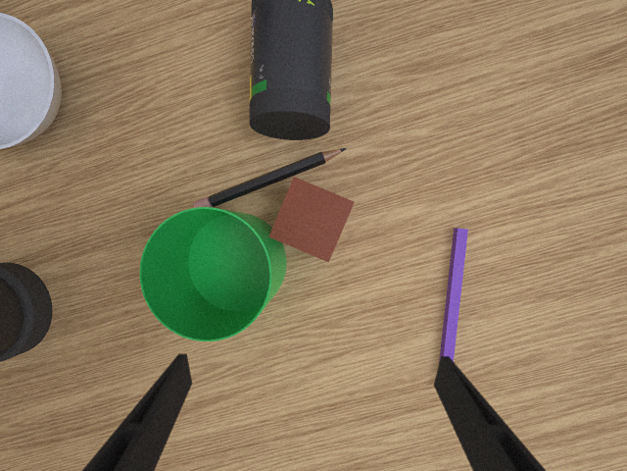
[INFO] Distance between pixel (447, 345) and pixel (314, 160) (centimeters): 20
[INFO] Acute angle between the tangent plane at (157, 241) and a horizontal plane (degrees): 90
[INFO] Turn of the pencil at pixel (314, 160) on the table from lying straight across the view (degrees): 21
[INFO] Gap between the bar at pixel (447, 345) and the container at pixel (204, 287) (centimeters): 14
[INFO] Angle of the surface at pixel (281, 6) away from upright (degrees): 85
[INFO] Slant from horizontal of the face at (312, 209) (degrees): 0
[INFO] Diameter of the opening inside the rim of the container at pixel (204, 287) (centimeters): 9
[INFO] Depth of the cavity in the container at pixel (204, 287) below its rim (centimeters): 6
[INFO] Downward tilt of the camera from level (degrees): 87
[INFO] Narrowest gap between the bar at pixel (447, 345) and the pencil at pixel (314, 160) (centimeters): 12
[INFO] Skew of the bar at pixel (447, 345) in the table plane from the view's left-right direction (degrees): 85
